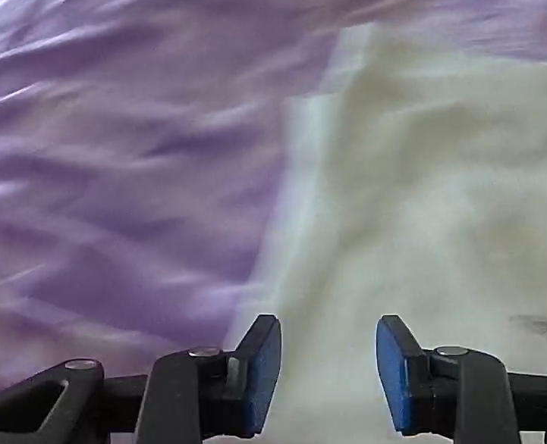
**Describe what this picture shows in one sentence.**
A blurry close view from above shows a pale off-white piece of cloth lying on shiny, wrinkled purple fabric, with two dark gripper fingers at the bottom edge.

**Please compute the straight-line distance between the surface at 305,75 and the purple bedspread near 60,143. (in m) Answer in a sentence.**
The Euclidean distance from the surface at 305,75 to the purple bedspread near 60,143 measures 0.169 meters.

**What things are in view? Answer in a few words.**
Pale cloth, purple fabric, two gripper fingers

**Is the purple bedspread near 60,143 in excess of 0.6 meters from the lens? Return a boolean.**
false

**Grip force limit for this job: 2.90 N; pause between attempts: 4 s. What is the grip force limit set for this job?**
The grip force limit is 2.90 N.

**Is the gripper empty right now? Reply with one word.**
Yes

